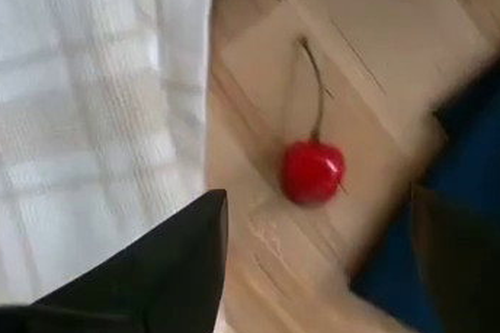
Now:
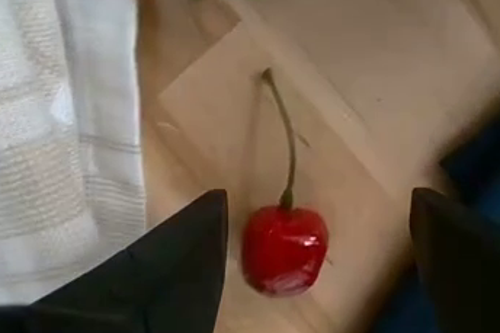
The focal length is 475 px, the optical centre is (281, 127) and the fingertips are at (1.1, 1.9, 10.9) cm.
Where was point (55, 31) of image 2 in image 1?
out of view
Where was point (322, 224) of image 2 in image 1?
[341, 156]
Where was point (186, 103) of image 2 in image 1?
[240, 60]
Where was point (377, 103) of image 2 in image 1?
[386, 67]
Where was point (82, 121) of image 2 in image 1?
[163, 68]
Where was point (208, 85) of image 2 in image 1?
[258, 46]
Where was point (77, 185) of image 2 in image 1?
[162, 110]
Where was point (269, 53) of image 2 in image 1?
[306, 24]
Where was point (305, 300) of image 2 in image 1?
[323, 221]
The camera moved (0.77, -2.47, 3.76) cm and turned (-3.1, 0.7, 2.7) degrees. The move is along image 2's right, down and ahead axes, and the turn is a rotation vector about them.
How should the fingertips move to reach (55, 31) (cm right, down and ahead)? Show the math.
Same point in image 1: out of view, so can't triangulate
Depth ≈ 10.4 cm
Right of the camera = (x - centre x) * depth / focal length = (55 - 281) * 10.4 / 475 = -4.9 cm
Down from the camera = (y - centre y) * depth / focal length = (31 - 127) * 10.4 / 475 = -2.1 cm
From the fingertips = (right, down, depth) - fingertips = (-4.9, -2.1, 10.4) - (1.1, 1.9, 10.9) = (-6.0, -4.0, -0.5) cm
Between the fingers? no
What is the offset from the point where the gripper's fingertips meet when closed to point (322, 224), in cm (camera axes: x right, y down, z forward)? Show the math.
Same point in image 1: (341, 156)
Lens distortion: small
Corrected for the turn = (341, 156) rotated by (3.1, -0.7, -2.7) degrees = (336, 128)
Parallax in y = 128 - 224 = -96 px
Pixels from centre = 128 - 127 = 1 px
Depth = (focal length * move down - pixels from centre * move ahead) / parallax = (475 * (-2.47) - 1 * 3.76) / (-96) = (-1173.25 - 3.76) / (-96) = -1177.01 / (-96) = 12.3 cm
Right of the camera = (x - centre x) * depth / focal length = (322 - 281) * 12.3 / 475 = 1.1 cm
Down from the camera = (y - centre y) * depth / focal length = (224 - 127) * 12.3 / 475 = 2.5 cm
From the fingertips = (right, down, depth) - fingertips = (1.1, 2.5, 12.3) - (1.1, 1.9, 10.9) = (0.0, 0.6, 1.4) cm
Between the fingers? maybe
